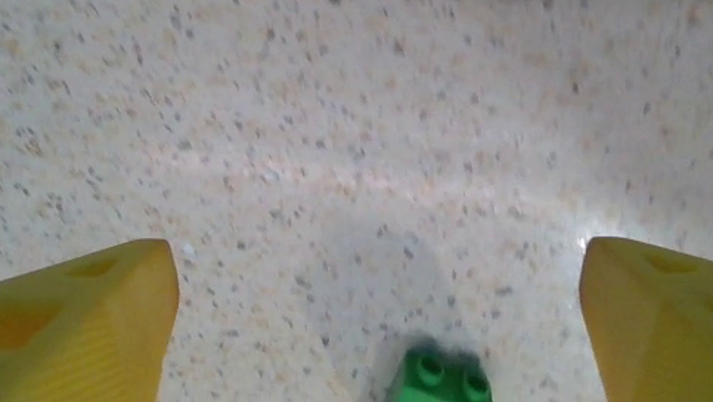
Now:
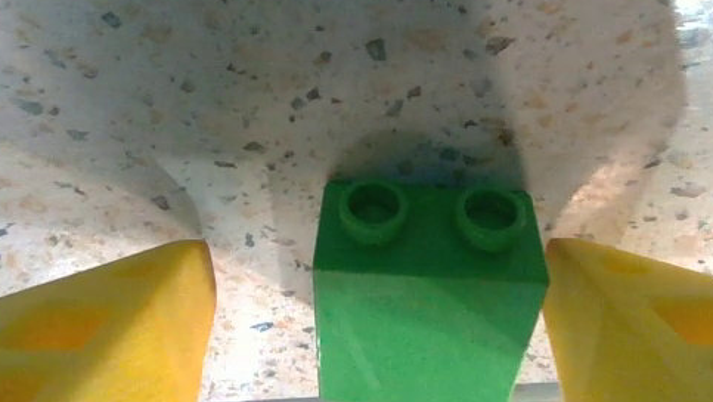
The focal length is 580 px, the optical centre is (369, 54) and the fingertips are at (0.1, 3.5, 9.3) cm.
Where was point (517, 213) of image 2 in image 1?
[486, 390]
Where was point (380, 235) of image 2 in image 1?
[432, 382]
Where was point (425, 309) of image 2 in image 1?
out of view
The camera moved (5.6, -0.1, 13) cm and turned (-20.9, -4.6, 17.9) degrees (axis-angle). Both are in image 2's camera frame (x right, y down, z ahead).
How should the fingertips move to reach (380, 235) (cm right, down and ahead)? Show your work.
In image 1: (432, 382)
Lens distortion: small
Corrected for the turn = (432, 382) rotated by (20.9, 4.6, -17.9) degrees = (527, 110)
Parallax in x = 527 - 380 = 147 px
Pixels from centre = 527 - 369 = 158 px
Depth = (focal length * move right - pixels from centre * move ahead) / parallax = (580 * 5.6 - 158 * 13) / 147 = (3248 - 2054) / 147 = 1194 / 147 = 8.1 cm
Right of the camera = (x - centre x) * depth / focal length = (380 - 369) * 8.1 / 580 = 0.2 cm
Down from the camera = (y - centre y) * depth / focal length = (235 - 54) * 8.1 / 580 = 2.5 cm
From the fingertips = (right, down, depth) - fingertips = (0.2, 2.5, 8.1) - (0.1, 3.5, 9.3) = (0.1, -1.0, -1.2) cm
Is that point where the fingertips would close? maybe
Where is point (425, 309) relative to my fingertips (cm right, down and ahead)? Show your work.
In image 1: out of view, so can't triangulate
Depth by eye: about 8.0 cm
Right of the camera = (x - centre x) * depth / focal length = (425 - 369) * 8.0 / 580 = 0.8 cm
Down from the camera = (y - centre y) * depth / focal length = (309 - 54) * 8.0 / 580 = 3.5 cm
From the fingertips = (right, down, depth) - fingertips = (0.8, 3.5, 8.0) - (0.1, 3.5, 9.3) = (0.7, 0.0, -1.3) cm
Is that point where the fingertips would close? yes
